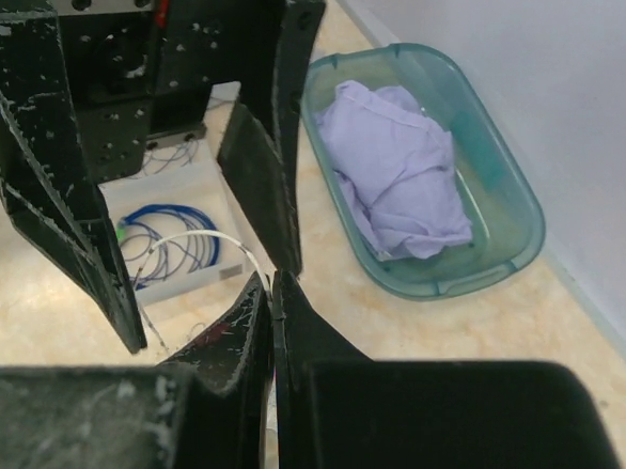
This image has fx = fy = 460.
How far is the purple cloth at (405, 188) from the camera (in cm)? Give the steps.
True size ≈ 24.3 cm
Edge pixels: (366, 87), (432, 256)
Apparent size = √((432 − 366)² + (256 − 87)²) = 181 px
Depth = focal length × true size / apparent size = 460 × 24.3 / 181 = 61.8 cm
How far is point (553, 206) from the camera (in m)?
0.63
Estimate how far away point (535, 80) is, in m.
0.57
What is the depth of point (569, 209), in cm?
60.7
